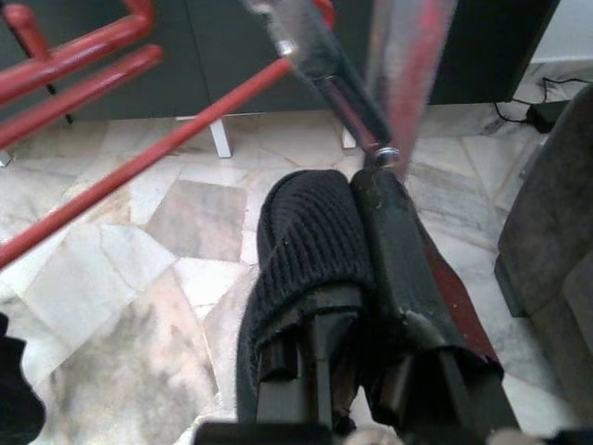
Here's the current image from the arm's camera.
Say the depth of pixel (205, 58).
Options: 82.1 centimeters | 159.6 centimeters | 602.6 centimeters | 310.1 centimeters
82.1 centimeters
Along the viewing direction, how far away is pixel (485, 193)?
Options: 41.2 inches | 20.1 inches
41.2 inches
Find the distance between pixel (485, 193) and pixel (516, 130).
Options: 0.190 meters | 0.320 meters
0.320 meters
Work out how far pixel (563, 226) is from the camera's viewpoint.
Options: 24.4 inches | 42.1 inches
24.4 inches
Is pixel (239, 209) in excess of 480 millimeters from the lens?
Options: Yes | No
Yes
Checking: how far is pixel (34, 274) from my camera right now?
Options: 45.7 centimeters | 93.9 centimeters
93.9 centimeters
